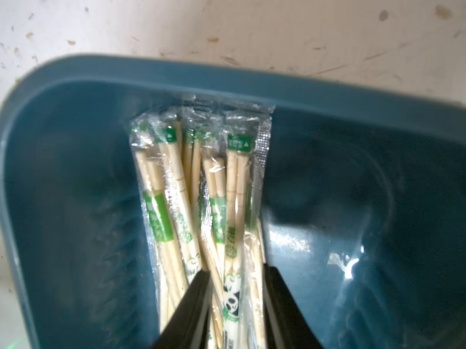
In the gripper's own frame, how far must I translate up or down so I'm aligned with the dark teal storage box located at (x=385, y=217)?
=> up: 2.6 centimetres
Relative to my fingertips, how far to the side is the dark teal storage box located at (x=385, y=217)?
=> right: 7.5 centimetres
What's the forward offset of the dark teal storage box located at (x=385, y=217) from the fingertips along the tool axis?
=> 1.5 centimetres
